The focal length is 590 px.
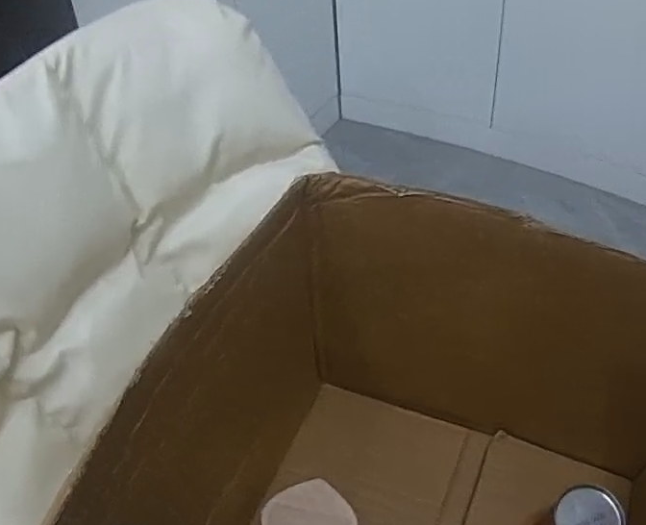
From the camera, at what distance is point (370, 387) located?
0.478 metres

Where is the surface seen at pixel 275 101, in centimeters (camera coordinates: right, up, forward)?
(-4.1, 13.8, 49.1)

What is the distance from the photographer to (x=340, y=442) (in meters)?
0.459

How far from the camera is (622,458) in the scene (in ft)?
1.316

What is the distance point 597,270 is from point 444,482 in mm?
210

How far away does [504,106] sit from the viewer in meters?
1.361

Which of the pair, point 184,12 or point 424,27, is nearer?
point 184,12

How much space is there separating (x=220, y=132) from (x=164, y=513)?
291 mm

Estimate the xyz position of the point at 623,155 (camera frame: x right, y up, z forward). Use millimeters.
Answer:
(699, 282, 1264)

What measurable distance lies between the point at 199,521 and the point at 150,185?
0.835 feet

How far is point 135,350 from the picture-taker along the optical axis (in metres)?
0.436

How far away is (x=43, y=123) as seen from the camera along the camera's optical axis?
382 millimetres

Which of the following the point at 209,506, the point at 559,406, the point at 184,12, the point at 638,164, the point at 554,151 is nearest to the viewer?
the point at 209,506

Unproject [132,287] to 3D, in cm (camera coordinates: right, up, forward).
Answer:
(-15.1, -1.6, 45.1)

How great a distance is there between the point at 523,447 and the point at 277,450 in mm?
198

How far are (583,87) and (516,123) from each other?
203 mm

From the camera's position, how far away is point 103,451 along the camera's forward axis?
0.769ft

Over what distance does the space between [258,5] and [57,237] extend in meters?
0.934

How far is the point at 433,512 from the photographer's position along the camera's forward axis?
16.02 inches

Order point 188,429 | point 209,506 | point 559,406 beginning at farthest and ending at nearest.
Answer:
point 559,406
point 209,506
point 188,429

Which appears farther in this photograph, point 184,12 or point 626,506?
point 184,12

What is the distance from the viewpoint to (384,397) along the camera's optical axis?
0.477 metres

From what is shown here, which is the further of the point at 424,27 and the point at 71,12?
the point at 424,27
